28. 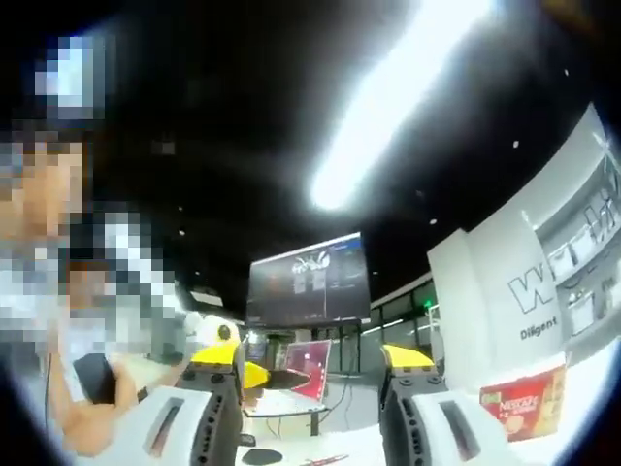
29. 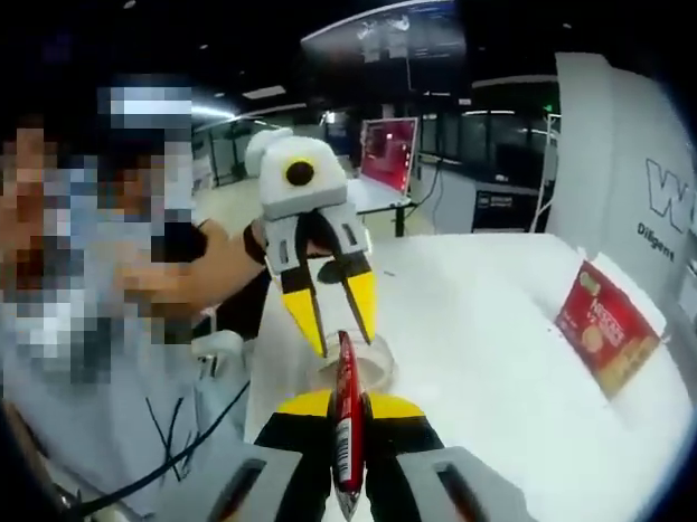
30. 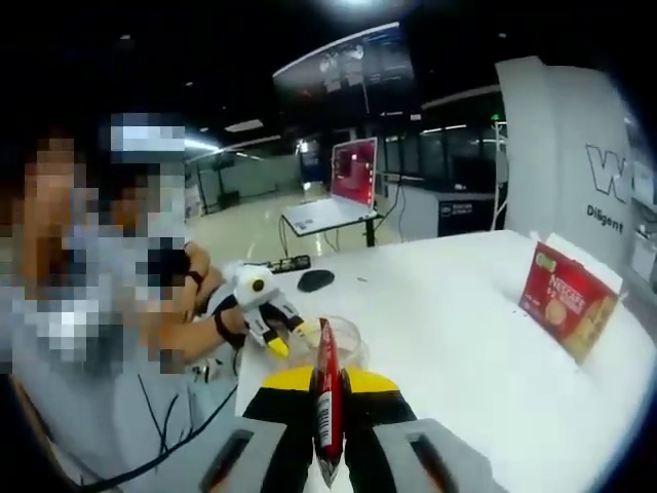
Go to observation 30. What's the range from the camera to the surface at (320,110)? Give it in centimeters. 59 centimetres
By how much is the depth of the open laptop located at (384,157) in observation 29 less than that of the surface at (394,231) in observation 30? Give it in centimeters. 222 centimetres
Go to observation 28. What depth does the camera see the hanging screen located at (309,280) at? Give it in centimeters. 80 centimetres
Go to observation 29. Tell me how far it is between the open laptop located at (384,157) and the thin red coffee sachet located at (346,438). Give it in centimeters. 75 centimetres
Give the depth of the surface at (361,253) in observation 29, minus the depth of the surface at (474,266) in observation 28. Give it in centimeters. -183 centimetres
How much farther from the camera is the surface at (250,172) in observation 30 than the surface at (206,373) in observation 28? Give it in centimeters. 436 centimetres
